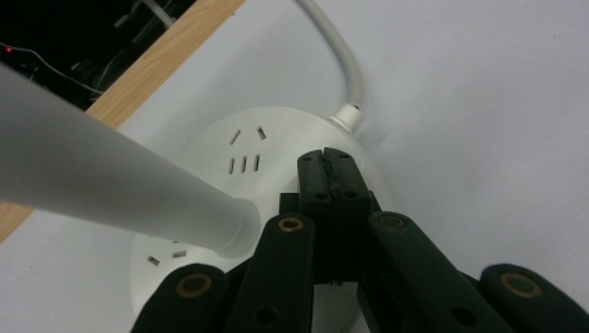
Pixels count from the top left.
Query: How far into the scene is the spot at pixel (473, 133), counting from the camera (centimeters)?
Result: 13 cm
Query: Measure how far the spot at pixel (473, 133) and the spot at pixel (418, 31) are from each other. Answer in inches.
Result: 3 in
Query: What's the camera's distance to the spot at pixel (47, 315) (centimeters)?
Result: 19 cm
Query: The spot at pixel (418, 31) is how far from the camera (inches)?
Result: 6 in
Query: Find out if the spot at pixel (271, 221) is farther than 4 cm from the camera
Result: yes
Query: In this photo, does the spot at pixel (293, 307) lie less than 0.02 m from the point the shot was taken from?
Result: no
